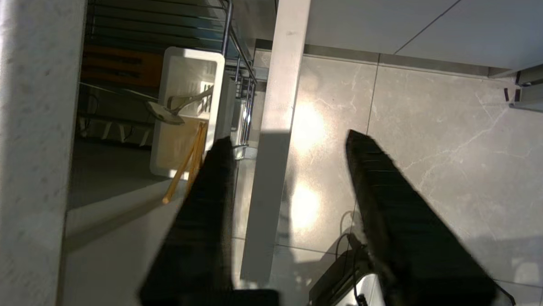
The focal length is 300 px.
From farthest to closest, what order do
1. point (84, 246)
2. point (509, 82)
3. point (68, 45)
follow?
point (509, 82) → point (84, 246) → point (68, 45)

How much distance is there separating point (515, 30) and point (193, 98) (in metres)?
0.577

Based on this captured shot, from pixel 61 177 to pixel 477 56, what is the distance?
813mm

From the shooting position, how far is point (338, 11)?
552 millimetres

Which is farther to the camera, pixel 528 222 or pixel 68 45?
pixel 528 222

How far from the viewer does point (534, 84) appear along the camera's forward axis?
0.785 meters

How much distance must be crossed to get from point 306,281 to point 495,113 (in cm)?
75.9

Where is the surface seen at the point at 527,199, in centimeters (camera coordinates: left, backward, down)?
(-77.1, -91.2, 14.2)

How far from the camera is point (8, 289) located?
13.3 cm

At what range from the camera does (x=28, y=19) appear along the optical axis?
0.427 ft

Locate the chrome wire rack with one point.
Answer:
[242,83]

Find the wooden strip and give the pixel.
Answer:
[121,66]

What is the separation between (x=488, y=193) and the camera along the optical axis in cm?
90.4

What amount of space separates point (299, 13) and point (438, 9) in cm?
43.0

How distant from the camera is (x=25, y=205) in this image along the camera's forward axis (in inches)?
5.39

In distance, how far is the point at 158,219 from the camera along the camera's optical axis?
1.132 feet

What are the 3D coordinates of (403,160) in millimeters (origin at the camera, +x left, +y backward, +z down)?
(-390, -893, 23)

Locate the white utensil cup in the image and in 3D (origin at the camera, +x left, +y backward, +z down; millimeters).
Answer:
[188, 110], at (114, -411, -58)

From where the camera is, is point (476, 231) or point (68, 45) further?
point (476, 231)

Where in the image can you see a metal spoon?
(167, 114)

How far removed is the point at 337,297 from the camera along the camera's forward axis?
2.387 ft
